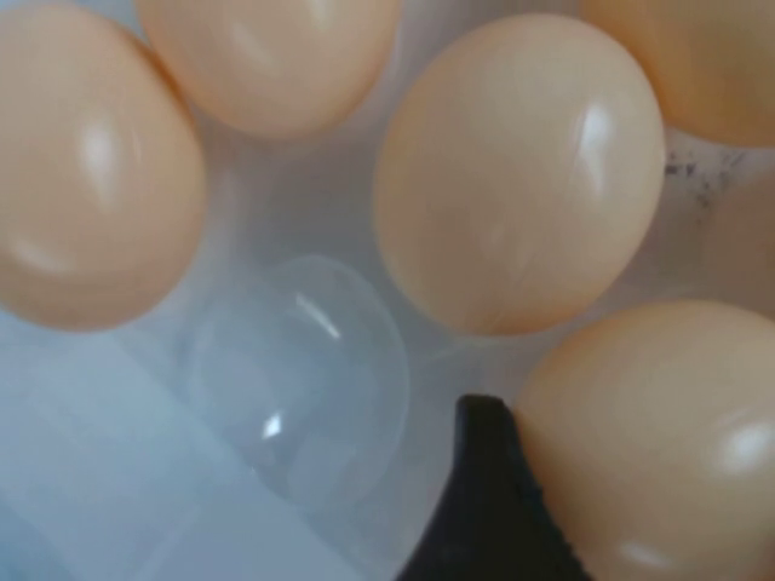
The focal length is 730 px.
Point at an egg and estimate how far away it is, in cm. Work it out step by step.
Pixel: (521, 172)
Opposite edges: (428, 313), (611, 38)
Apparent size = √((611 − 428)² + (313 − 38)²) = 330 px
True size ≈ 5.0 cm
Depth = focal length × true size ÷ apparent size = 730 × 5.0 ÷ 330 = 11.1 cm
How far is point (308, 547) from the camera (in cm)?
18.0
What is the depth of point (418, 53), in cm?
14.7
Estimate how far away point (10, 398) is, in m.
0.185
